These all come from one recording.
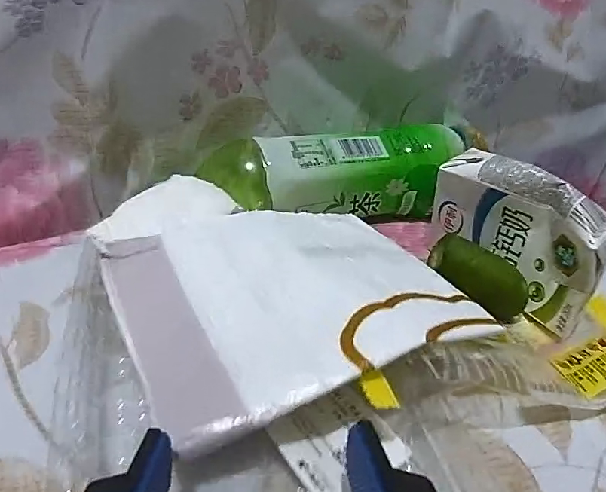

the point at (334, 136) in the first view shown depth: 290 mm
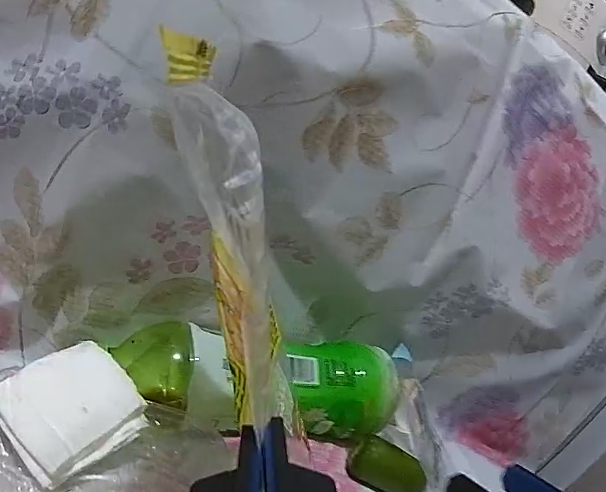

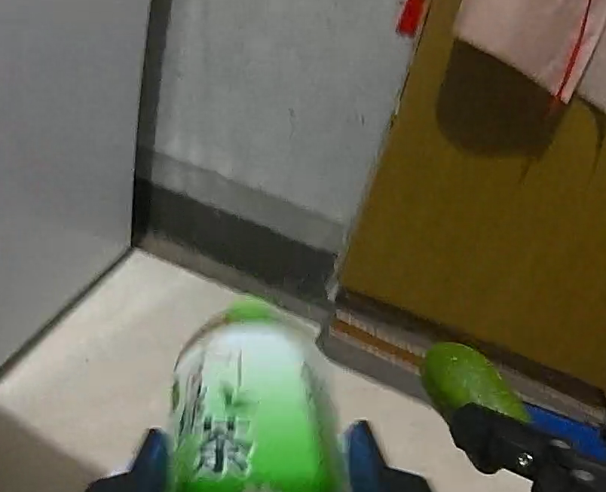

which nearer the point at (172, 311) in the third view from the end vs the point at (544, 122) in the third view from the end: the point at (172, 311) in the third view from the end
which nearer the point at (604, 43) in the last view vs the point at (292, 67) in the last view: the point at (604, 43) in the last view
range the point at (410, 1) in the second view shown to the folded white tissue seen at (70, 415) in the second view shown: 297 mm
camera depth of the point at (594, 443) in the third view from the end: 178 mm
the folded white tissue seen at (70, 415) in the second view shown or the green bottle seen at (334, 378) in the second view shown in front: the folded white tissue
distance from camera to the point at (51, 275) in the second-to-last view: 235 mm
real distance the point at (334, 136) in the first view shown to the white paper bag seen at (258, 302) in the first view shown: 153 mm
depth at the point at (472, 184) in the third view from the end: 246 mm
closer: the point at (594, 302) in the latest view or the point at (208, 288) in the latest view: the point at (594, 302) in the latest view
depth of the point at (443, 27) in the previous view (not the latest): 269 mm
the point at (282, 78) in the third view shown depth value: 792 mm
